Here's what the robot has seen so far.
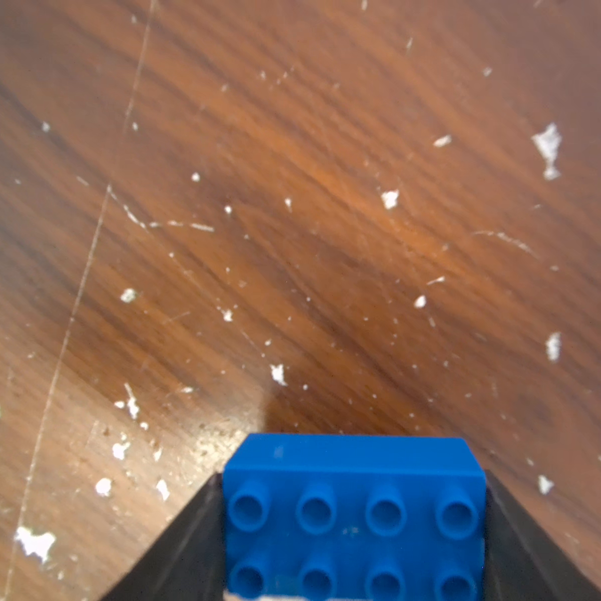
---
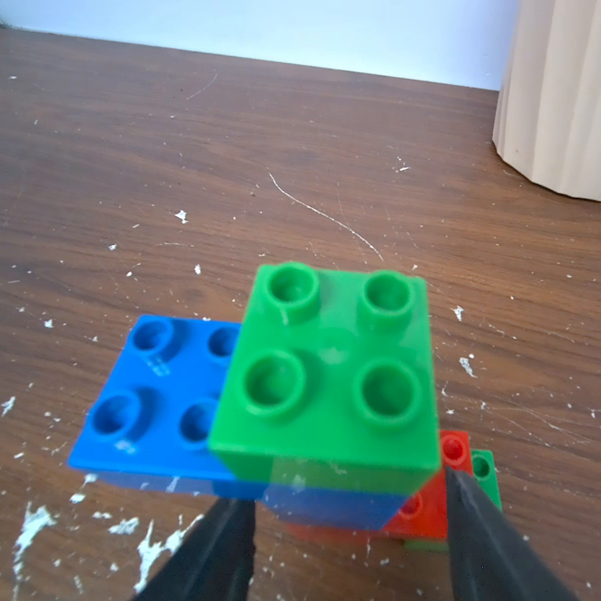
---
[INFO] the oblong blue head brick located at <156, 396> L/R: Left.
